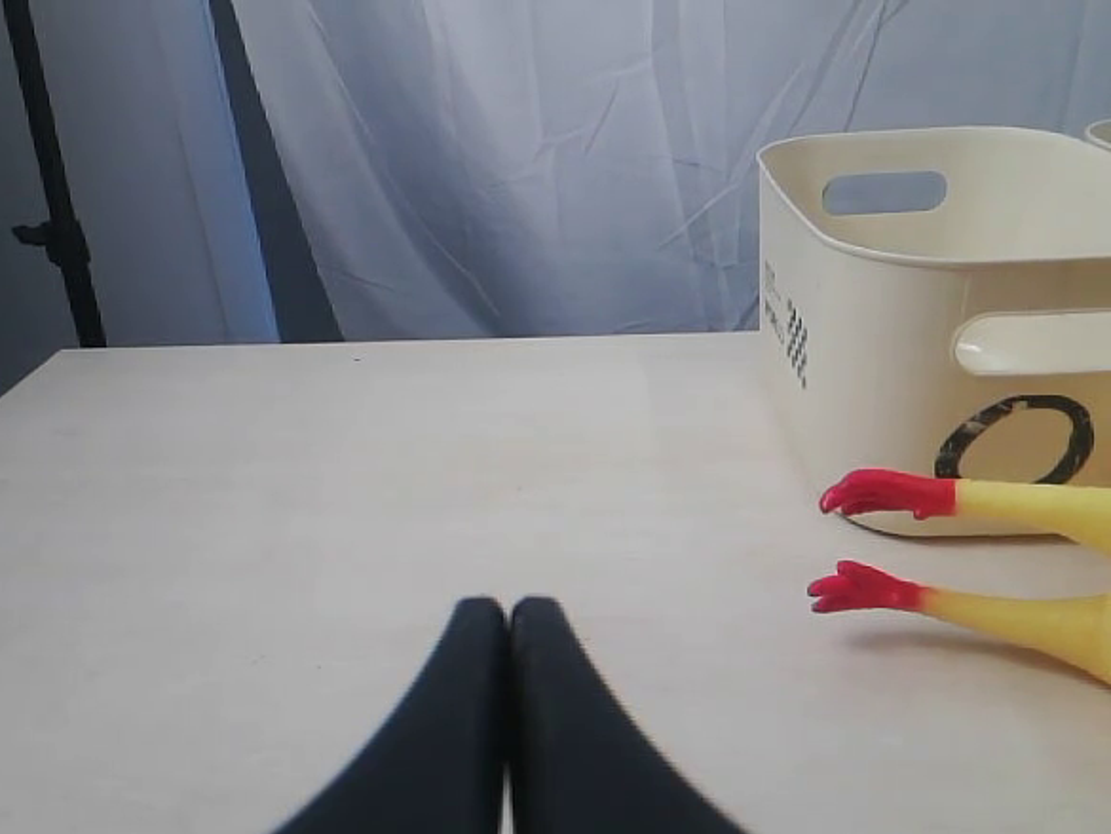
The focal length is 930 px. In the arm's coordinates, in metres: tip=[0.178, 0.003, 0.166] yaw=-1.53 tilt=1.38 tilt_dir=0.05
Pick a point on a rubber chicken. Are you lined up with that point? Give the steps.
Rubber chicken: at (1062, 627)
Spot straight below the gripper: below the picture
Error right in the picture ≈ 0.200 m
Error up in the picture ≈ 0.173 m
Picture right, in the arm's axes = (cos(yaw), sin(yaw)) = (cos(-1.53), sin(-1.53)) = (0.041, -0.999)
Picture up, in the arm's axes = (-sin(yaw), cos(yaw)) = (0.999, 0.041)
Move = error right × picture right + error up × picture up = 0.200 × (0.041, -0.999) + 0.173 × (0.999, 0.041) = (0.181, -0.193) m
Goal = tip + move = (0.178, 0.003) + (0.181, -0.193) = (0.359, -0.190) m
Length of the move = √(0.181² + (-0.193)²) = 0.265 m
Lined up (within 0.02 m)? 0.265 ≥ 0.02, so no
